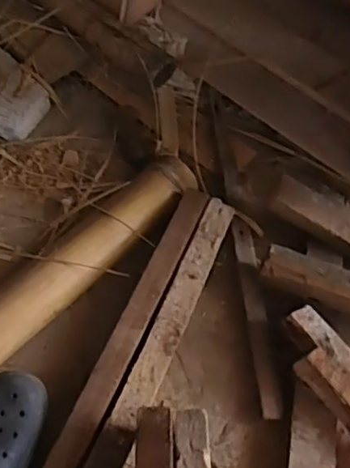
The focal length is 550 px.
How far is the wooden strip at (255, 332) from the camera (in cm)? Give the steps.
Endpoints: (238, 219), (275, 420)
Physical size ≈ 30.8 cm
Size in pixels = √((275 − 238)² + (420 − 219)²) = 204 px
Depth = focal length × physical size / size in pixels = 550 × 30.8 / 204 = 83.0 cm
